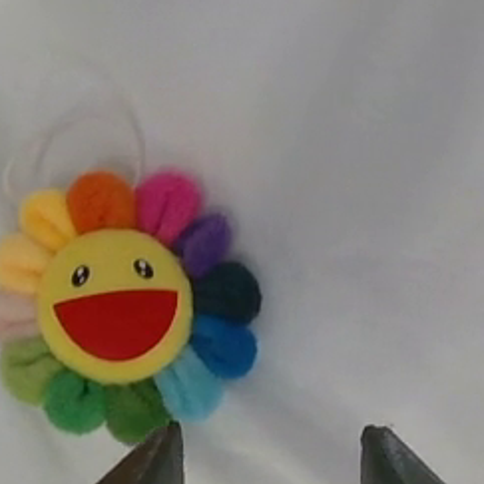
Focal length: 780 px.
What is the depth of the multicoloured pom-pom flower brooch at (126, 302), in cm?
20.7
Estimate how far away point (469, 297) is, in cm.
19.7
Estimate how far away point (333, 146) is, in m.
0.196
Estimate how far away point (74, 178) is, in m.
0.213
